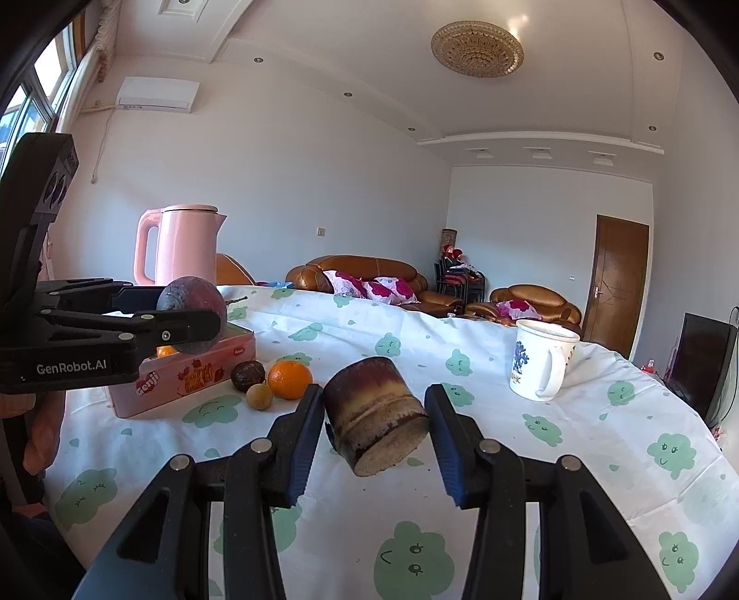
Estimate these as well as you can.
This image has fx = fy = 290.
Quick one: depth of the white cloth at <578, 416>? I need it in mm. ~275 mm
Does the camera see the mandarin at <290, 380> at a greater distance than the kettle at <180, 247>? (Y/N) N
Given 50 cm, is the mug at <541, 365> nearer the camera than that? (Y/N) Y
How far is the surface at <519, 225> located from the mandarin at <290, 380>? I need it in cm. ~448.0 cm
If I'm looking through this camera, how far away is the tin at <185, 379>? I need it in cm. ~24.0 cm
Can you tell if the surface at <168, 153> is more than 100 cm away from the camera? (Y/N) Y
